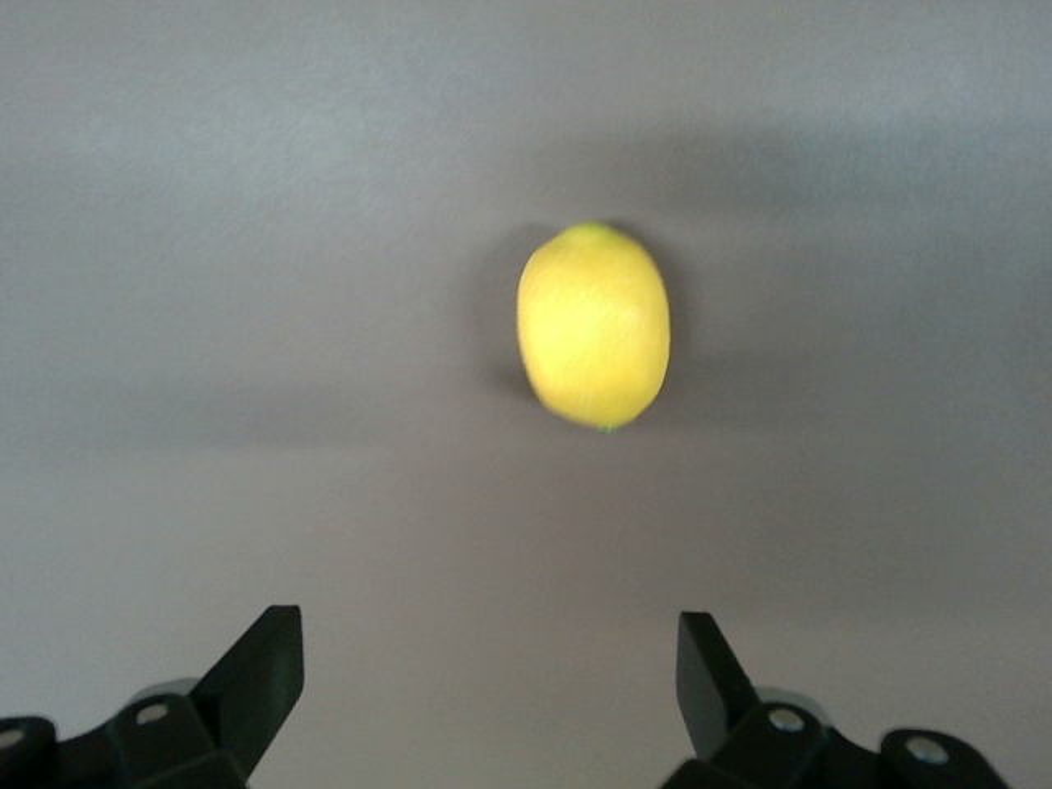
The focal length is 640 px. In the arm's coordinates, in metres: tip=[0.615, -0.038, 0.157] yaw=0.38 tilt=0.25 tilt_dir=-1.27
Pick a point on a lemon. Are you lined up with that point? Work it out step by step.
Lemon: at (594, 303)
Where the gripper would land: (515, 419)
Gap right in the picture ≈ 0.033 m
Gap up in the picture ≈ 0.067 m
Picture right, in the arm's axes = (cos(yaw), sin(yaw)) = (cos(0.38), sin(0.38)) = (0.929, 0.371)
Picture up, in the arm's axes = (-sin(yaw), cos(yaw)) = (-0.371, 0.929)
Move = gap right × picture right + gap up × picture up = 0.033 × (0.929, 0.371) + 0.067 × (-0.371, 0.929) = (0.006, 0.074) m
Target = tip + move = (0.615, -0.038) + (0.006, 0.074) = (0.621, 0.036) m
Length of the move = √(0.006² + 0.074²) = 0.074 m
Lined up (within 0.02 m)? 0.074 ≥ 0.02, so no
